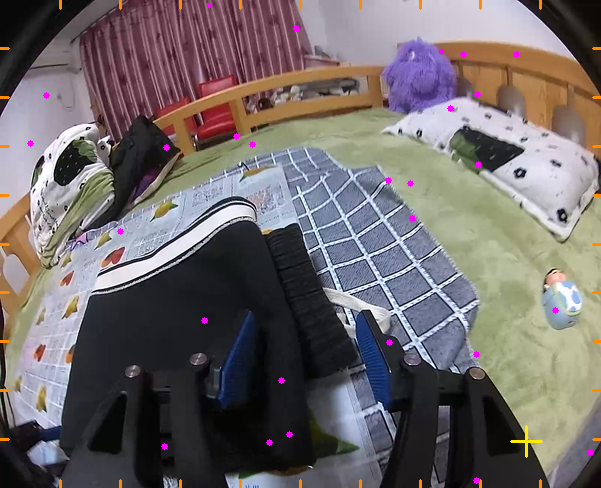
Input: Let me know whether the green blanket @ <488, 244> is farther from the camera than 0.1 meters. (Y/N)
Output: Y
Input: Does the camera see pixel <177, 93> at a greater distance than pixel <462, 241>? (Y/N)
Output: Y
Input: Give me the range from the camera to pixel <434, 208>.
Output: approximately 0.311 meters
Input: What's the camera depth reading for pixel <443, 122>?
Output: approximately 0.496 meters
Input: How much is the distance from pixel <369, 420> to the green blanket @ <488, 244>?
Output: approximately 0.257 meters
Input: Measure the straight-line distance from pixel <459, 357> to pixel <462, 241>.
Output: approximately 0.160 meters
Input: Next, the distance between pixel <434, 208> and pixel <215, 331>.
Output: approximately 0.333 meters
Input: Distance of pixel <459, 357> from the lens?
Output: approximately 0.148 meters
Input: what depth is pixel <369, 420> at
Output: approximately 0.129 meters
